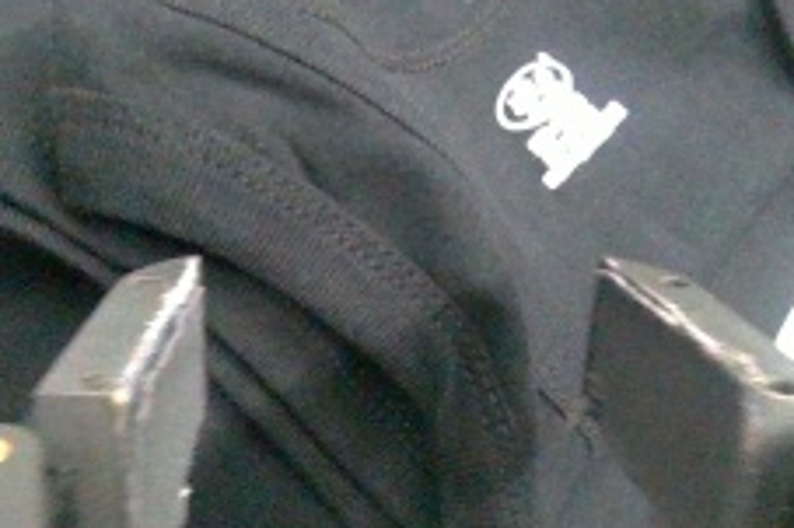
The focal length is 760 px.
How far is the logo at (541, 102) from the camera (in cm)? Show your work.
Actual size ≈ 2.4 cm
Endpoints: (513, 74), (592, 153)
Apparent size = √((592 − 513)² + (153 − 74)²) = 112 px
Distance from the camera = focal length × actual size / apparent size = 760 × 2.4 / 112 = 16.3 cm
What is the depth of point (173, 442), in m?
0.083
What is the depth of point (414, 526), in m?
0.129
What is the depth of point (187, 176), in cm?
11.5
